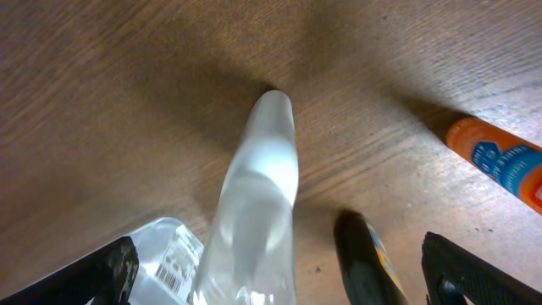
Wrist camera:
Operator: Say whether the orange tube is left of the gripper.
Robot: No
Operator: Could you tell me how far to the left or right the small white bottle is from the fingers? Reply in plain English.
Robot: 0.7 cm left or so.
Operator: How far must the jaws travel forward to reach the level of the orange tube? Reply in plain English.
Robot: That'd be 6.3 cm.
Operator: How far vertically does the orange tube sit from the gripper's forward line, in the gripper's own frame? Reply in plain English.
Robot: Should be 0.7 cm up.
